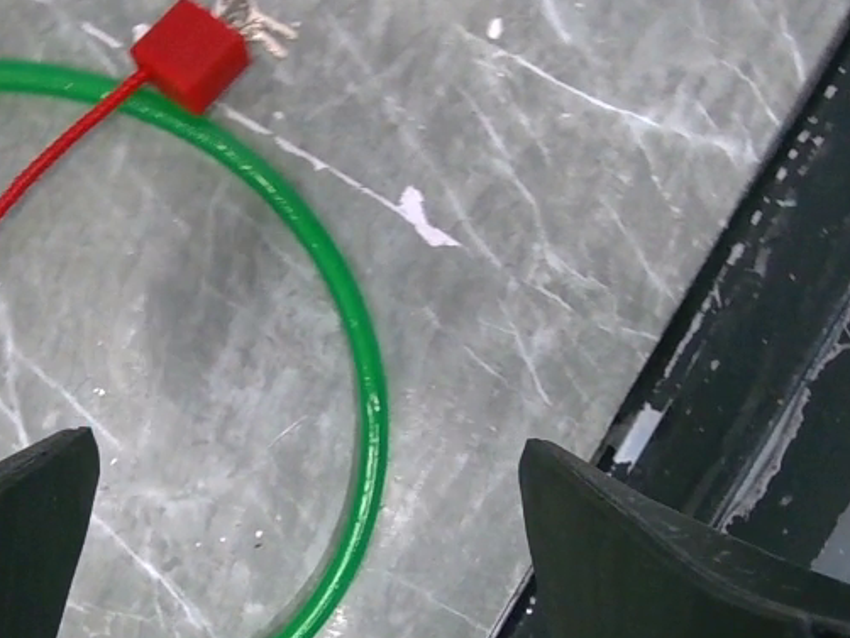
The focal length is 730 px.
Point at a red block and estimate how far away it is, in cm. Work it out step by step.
Location: (188, 53)
Edge pixels: (158, 21), (226, 89)
Size in pixels = sqrt((226 - 158)^2 + (89 - 21)^2) = 96 px
Actual size: about 3.4 cm
Distance = focal length * actual size / size in pixels = 730 * 3.4 / 96 = 25.9 cm
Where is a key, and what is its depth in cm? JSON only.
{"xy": [263, 31], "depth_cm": 28.9}
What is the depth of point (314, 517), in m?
0.318
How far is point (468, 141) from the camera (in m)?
0.306
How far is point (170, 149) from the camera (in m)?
0.291
